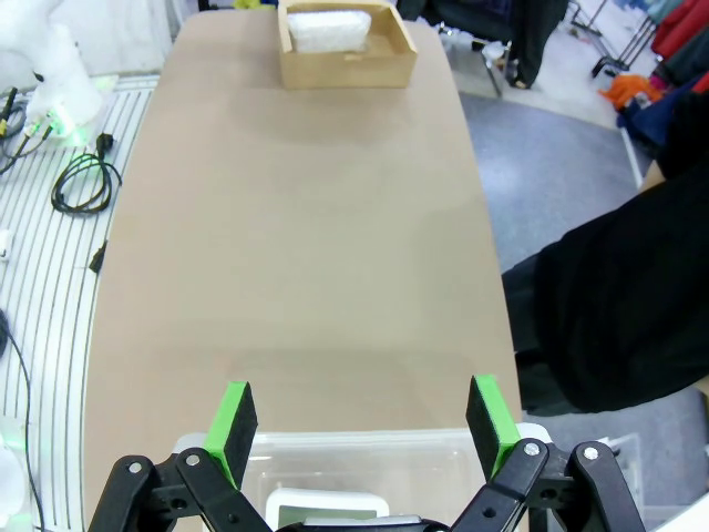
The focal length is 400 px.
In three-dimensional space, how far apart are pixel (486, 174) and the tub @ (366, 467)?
171.2 cm
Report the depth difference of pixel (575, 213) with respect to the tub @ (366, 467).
145.5 cm
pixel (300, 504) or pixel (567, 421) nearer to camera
Pixel (300, 504)
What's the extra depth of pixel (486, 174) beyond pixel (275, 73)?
118.0 cm
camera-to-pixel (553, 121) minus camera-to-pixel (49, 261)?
157.0 cm
